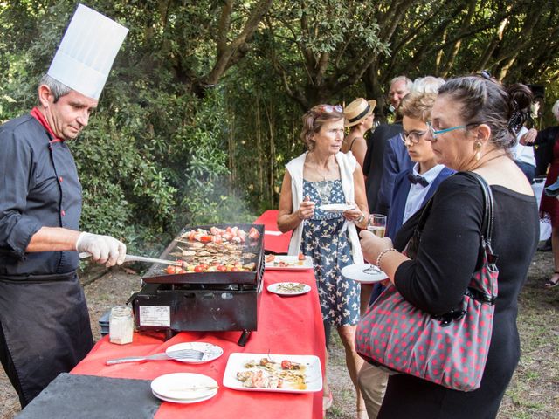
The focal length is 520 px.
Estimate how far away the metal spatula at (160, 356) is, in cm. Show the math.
Opposite edges: (106, 361), (202, 355)
Physical size ≈ 37.5 cm
Size in the image = √((202 − 106)² + (361 − 355)²) = 96 px
Depth = focal length × physical size ÷ size in the image = 520 × 37.5 ÷ 96 = 203.1 cm
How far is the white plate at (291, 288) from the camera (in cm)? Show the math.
Opposite edges: (266, 289), (311, 289)
Physical size ≈ 24.9 cm
Size in the image = 311 − 266 = 45 px
Depth = focal length × physical size ÷ size in the image = 520 × 24.9 ÷ 45 = 287.7 cm
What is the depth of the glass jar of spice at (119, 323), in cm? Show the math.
Opposite edges: (121, 305), (121, 344)
Physical size ≈ 16.5 cm
Size in the image = 344 − 305 = 39 px
Depth = focal length × physical size ÷ size in the image = 520 × 16.5 ÷ 39 = 220.0 cm
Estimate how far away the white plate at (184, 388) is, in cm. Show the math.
Opposite edges: (150, 388), (218, 388)
Physical size ≈ 23.2 cm
Size in the image = 218 − 150 = 68 px
Depth = focal length × physical size ÷ size in the image = 520 × 23.2 ÷ 68 = 177.4 cm
